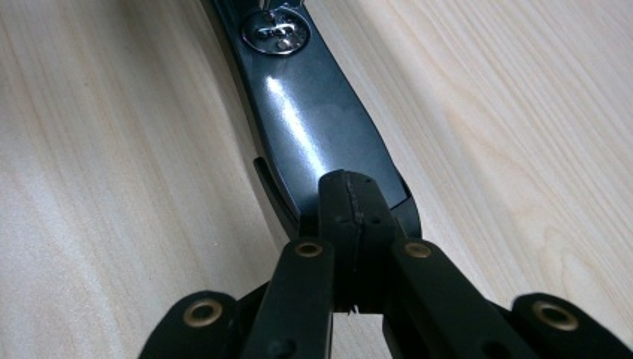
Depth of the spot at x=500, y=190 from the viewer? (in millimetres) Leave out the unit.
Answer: 157
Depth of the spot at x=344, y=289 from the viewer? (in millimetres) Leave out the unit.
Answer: 78
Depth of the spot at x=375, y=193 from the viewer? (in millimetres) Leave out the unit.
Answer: 89
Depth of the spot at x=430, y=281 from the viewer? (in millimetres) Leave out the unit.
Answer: 61
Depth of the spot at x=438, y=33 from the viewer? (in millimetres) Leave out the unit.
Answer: 182
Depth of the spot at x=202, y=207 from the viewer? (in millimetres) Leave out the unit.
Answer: 116
